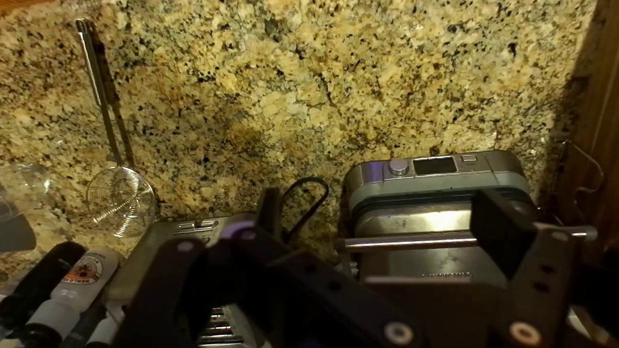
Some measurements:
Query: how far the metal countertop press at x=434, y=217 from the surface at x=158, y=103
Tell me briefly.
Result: distance from the metal countertop press at x=434, y=217 to the surface at x=158, y=103 is roughly 500 mm
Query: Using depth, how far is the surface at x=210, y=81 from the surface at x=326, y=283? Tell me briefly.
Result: A string stretched from the surface at x=210, y=81 to the surface at x=326, y=283 would measure 564 mm.
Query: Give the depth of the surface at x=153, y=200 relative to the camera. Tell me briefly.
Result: Relative to the camera, the surface at x=153, y=200 sits at a depth of 731 mm.
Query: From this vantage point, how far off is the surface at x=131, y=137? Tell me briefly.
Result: The surface at x=131, y=137 lies at roughly 659 mm from the camera.
